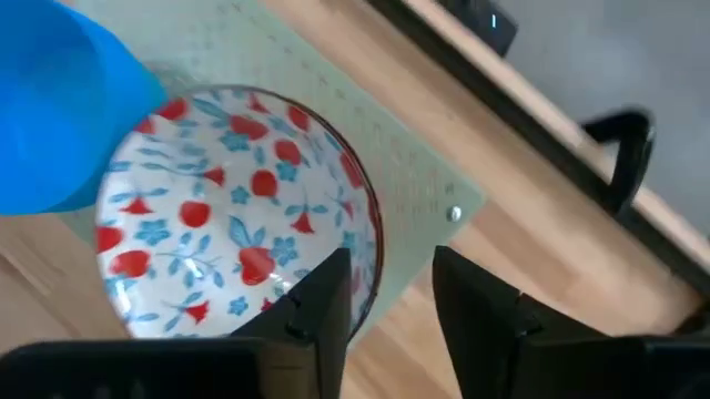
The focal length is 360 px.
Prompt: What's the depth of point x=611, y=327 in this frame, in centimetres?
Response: 35.8 cm

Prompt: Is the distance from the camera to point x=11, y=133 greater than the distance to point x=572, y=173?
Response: no

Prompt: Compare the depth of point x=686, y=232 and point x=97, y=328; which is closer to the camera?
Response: point x=686, y=232

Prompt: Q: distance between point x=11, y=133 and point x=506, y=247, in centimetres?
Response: 40.7 cm

